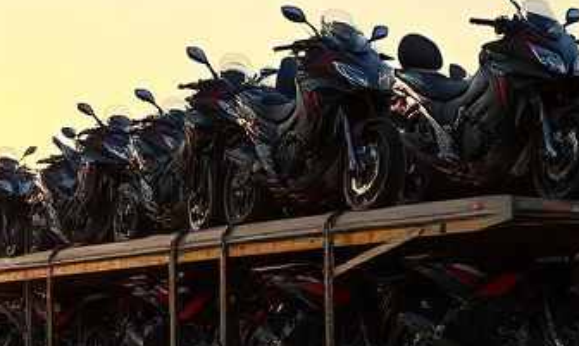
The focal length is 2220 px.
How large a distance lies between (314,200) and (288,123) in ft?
2.07

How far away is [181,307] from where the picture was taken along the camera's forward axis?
18.2 m

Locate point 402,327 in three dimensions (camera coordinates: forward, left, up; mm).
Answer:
(14949, -761, -1046)

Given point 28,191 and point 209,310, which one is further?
point 28,191

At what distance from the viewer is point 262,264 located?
16.9 metres

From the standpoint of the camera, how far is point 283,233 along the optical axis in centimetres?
1589

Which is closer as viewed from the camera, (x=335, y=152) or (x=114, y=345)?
(x=335, y=152)

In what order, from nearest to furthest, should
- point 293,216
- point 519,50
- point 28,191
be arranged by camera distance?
point 519,50 → point 293,216 → point 28,191

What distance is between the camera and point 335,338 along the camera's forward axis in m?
15.5

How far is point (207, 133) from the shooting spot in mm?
18312

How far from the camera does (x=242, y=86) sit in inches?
721

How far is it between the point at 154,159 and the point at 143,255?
48.8 inches

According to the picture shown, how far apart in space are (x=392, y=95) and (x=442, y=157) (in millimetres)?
1183

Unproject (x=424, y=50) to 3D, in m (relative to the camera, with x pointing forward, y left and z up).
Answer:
(16.09, -0.98, 0.89)

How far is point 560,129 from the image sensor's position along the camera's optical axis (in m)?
14.2

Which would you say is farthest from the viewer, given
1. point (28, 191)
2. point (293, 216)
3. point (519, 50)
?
point (28, 191)

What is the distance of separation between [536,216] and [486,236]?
754 mm

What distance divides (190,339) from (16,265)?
3.21 metres

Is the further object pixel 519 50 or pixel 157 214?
pixel 157 214

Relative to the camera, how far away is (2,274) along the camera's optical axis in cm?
2126

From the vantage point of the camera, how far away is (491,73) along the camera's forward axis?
1455 cm

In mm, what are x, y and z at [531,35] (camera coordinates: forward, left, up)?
(14460, -1579, 899)

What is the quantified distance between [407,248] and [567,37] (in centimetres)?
175
